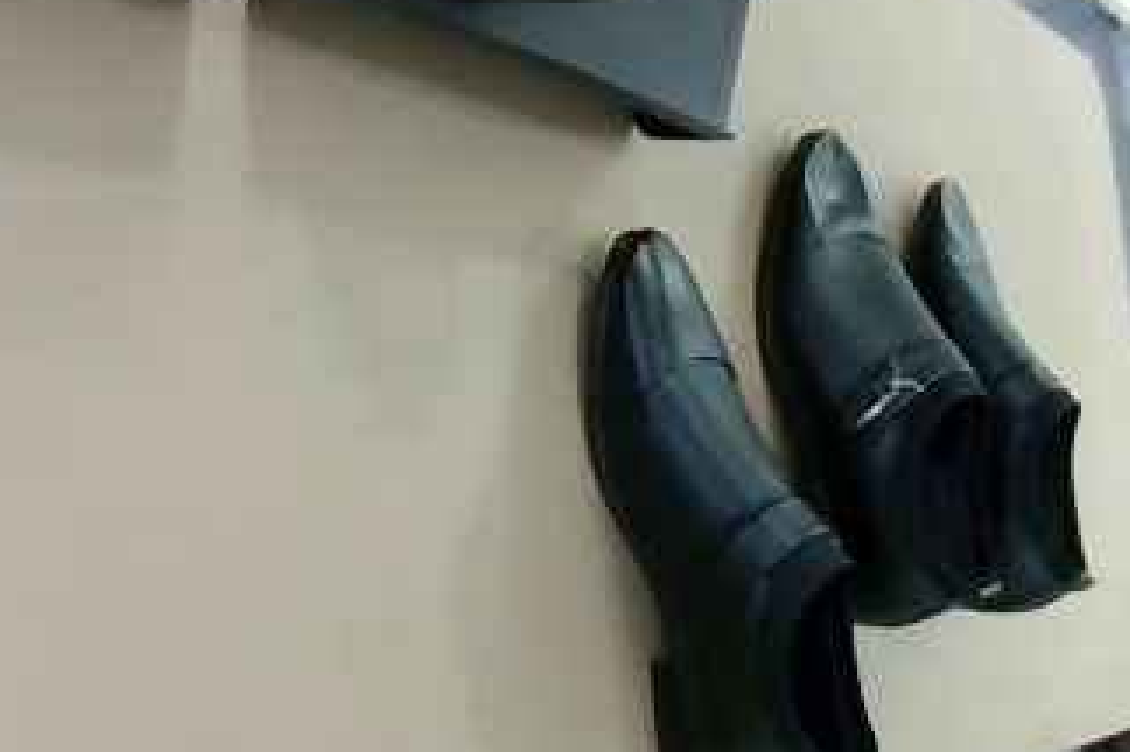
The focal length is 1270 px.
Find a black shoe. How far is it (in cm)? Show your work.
Pixel: (757, 697)
Opposite edges: (628, 541), (802, 500)
Span in pixels = √((802 - 628)² + (541 - 500)²) = 179 px
Physical span ≈ 8.0 cm
Depth = focal length × physical span / span in pixels = 1270 × 8.0 / 179 = 56.8 cm
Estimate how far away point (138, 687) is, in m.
0.432
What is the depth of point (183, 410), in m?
0.447
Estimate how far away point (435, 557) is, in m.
0.517
